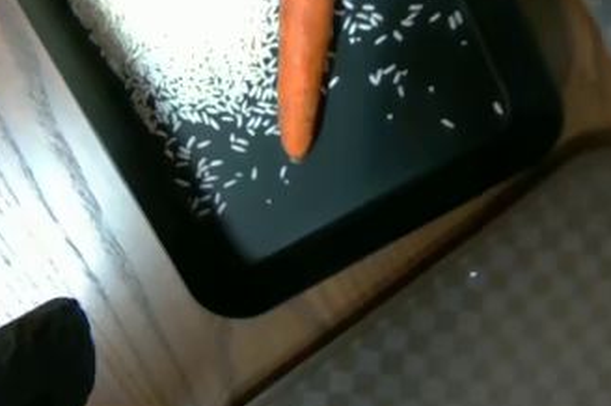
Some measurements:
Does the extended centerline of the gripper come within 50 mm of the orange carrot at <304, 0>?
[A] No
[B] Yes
[B] Yes
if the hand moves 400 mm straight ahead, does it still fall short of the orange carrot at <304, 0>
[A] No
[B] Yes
[A] No
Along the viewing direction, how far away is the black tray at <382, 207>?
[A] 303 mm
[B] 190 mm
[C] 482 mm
[A] 303 mm
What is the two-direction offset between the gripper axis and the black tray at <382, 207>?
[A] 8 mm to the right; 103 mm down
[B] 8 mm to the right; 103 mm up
[A] 8 mm to the right; 103 mm down
